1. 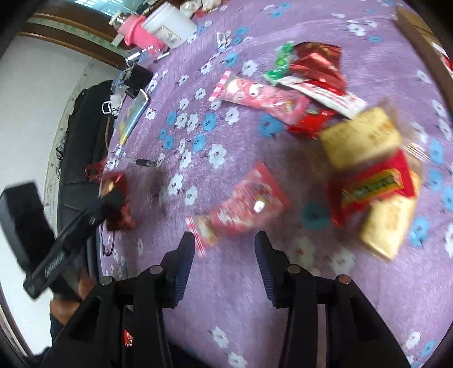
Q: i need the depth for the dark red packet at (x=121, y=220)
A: 15.1 cm or so.
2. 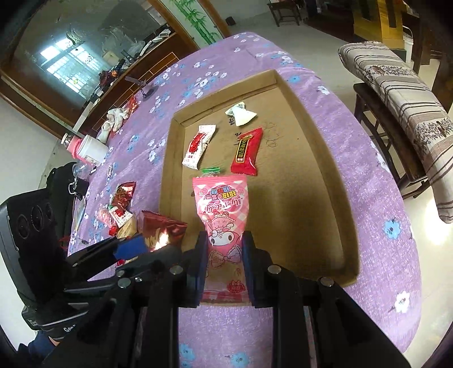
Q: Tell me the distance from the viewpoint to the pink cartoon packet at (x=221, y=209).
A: It's roughly 12.2 cm from the lens.
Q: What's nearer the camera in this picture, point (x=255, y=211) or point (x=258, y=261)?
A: It looks like point (x=258, y=261) is nearer.
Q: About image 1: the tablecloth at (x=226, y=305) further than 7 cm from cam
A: Yes.
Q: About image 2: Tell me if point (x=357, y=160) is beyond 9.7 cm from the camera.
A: Yes.
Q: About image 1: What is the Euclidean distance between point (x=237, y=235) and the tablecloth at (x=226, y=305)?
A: Straight line: 7.3 cm.
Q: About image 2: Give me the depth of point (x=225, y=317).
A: Point (x=225, y=317) sits about 16.1 cm away.
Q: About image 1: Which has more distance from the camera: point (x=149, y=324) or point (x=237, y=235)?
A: It's point (x=237, y=235).
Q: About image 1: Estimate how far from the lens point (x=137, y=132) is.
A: It's 28.5 cm away.
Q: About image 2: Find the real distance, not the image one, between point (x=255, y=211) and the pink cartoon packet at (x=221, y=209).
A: Estimated: 8.1 cm.
